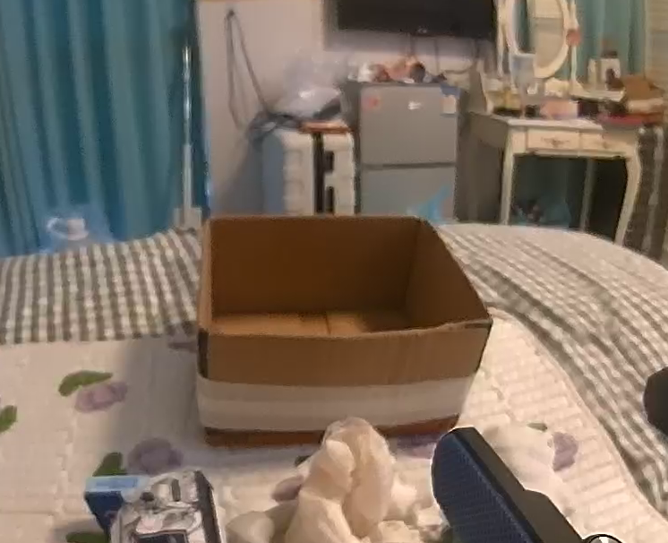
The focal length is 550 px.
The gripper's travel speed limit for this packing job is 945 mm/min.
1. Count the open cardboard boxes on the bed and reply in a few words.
One box
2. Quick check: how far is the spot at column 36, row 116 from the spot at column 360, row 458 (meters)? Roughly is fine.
2.2 meters
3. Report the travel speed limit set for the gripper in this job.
The gripper's travel speed limit is 945 mm/min.
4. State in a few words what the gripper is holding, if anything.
Nothing that can be seen
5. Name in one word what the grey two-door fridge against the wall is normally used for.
Cooling
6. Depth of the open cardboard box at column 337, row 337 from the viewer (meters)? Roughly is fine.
0.4 meters
